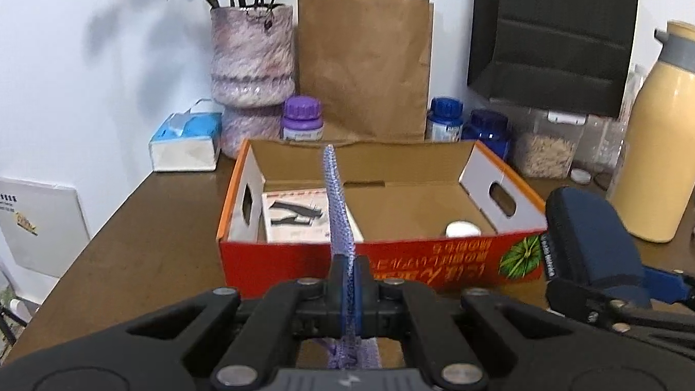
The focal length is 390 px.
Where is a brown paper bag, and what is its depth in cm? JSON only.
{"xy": [363, 47], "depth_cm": 55.0}
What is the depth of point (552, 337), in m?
0.066
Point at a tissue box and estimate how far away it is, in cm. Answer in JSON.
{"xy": [186, 142], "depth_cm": 52.6}
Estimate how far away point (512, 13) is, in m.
0.485
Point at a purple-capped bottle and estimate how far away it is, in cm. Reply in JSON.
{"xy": [303, 123], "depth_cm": 54.6}
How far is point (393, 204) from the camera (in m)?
0.500
